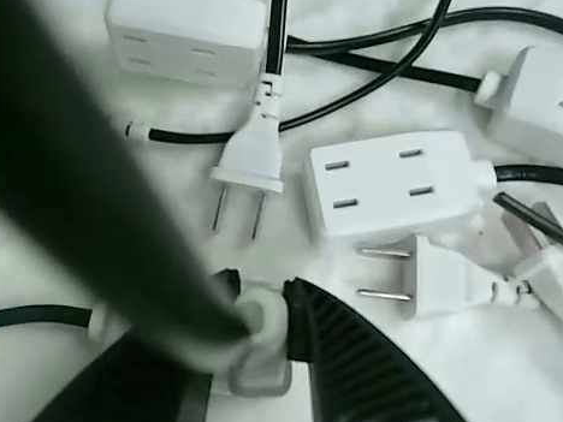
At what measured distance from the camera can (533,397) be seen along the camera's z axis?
0.15 meters

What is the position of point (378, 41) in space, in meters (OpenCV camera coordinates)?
(0.033, -0.057, 0.185)

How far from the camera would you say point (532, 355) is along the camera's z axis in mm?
157

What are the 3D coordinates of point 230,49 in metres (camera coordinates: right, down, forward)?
(-0.015, -0.049, 0.164)

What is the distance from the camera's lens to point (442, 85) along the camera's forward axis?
0.607ft

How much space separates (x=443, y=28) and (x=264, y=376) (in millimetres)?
135

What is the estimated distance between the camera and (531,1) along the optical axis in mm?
194

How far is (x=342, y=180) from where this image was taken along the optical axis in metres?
0.15

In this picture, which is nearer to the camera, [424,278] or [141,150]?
[424,278]

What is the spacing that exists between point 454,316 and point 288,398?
5.3cm

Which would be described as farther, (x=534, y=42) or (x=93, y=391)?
(x=534, y=42)

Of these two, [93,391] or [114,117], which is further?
[114,117]

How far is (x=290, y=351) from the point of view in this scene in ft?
0.41

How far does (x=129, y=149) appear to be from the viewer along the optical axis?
0.18 m

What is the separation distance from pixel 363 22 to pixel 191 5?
0.06m

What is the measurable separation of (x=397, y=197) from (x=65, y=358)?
0.352 feet

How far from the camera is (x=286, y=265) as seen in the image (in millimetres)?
167

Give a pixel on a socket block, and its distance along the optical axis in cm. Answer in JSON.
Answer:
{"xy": [395, 184], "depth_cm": 15.5}
